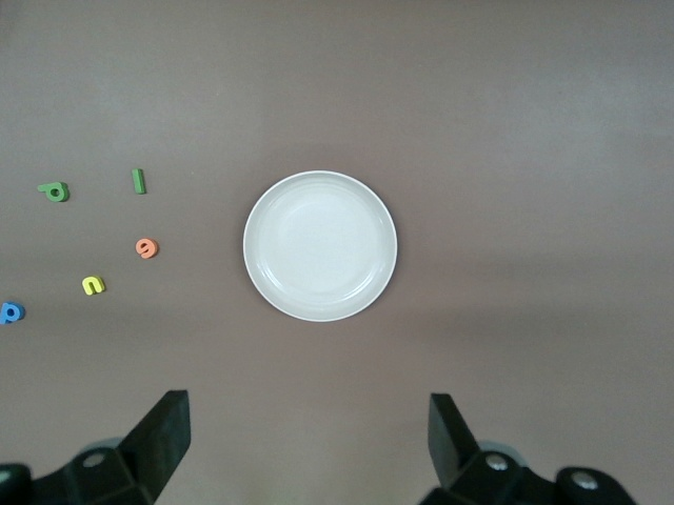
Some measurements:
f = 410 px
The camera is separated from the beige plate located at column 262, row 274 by 54 centimeters.
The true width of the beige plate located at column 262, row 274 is 20 centimeters.
